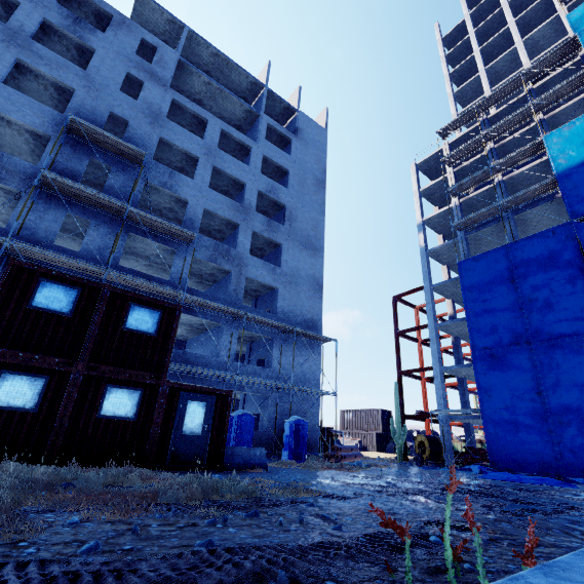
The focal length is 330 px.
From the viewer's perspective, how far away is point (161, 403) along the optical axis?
10381 mm

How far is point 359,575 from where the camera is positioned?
2.97m

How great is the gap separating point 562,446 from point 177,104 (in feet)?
114

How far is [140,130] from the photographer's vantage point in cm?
2196

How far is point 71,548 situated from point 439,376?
1168 inches

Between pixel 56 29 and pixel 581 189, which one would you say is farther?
pixel 581 189

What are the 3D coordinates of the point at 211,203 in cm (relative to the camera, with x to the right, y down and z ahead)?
(-581, -640, 2381)

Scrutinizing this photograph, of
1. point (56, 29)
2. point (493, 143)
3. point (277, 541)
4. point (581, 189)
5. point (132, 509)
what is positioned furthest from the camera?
point (493, 143)

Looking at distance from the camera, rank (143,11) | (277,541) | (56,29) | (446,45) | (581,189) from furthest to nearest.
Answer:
(446,45), (143,11), (581,189), (56,29), (277,541)

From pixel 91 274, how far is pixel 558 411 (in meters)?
28.1

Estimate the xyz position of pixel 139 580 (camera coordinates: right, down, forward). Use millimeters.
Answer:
(-1161, 2185, 2493)

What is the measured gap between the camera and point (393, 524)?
2.87 meters

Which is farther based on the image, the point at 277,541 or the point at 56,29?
the point at 56,29

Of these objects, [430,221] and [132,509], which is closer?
[132,509]

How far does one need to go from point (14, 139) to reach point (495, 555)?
27.2m

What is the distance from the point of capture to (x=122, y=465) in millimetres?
9351

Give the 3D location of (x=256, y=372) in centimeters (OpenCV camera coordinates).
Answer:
(-241, 534, 2197)

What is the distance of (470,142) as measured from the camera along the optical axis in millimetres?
31052

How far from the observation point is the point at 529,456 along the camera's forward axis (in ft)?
67.0

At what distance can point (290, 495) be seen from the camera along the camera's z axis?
22.5ft

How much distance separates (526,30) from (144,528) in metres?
57.4

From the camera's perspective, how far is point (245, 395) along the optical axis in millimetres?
25210

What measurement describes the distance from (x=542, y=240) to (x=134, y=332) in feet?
88.1
